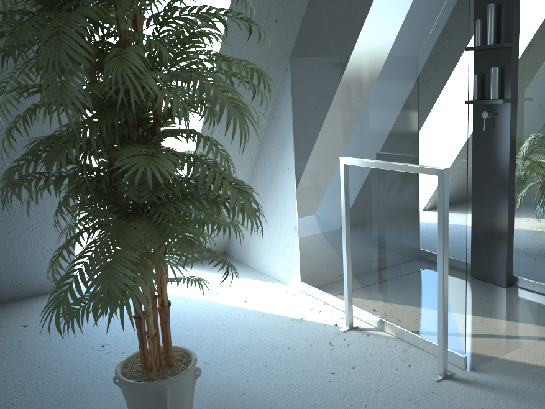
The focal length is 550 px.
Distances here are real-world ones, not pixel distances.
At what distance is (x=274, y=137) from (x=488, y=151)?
4.06ft

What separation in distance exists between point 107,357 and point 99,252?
1307mm

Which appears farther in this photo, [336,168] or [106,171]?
[336,168]

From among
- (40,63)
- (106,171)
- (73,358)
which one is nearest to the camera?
(40,63)

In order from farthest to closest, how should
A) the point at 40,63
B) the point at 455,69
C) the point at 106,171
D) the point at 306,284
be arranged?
the point at 306,284
the point at 455,69
the point at 106,171
the point at 40,63

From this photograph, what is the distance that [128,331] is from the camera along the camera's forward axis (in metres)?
2.89

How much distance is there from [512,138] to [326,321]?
4.71 ft

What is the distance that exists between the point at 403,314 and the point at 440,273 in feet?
1.58

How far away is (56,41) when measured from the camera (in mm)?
1424

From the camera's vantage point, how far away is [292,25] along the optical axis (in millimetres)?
2901

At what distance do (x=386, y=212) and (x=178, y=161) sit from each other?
1.35 metres

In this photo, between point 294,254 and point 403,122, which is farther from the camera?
point 294,254

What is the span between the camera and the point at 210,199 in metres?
1.65

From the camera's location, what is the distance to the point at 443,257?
2131 mm

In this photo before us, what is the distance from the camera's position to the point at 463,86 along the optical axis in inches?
81.9

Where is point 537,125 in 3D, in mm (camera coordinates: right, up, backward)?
(1419, 420, -2919)

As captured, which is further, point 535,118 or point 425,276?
point 535,118

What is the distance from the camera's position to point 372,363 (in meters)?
2.39

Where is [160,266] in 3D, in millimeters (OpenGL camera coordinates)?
(-315, -175, -1550)

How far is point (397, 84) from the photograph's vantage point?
93.5 inches

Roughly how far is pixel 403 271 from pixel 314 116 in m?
0.96

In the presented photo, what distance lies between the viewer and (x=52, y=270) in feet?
6.43

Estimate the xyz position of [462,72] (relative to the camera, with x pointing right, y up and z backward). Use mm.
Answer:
(721, 502, -2078)
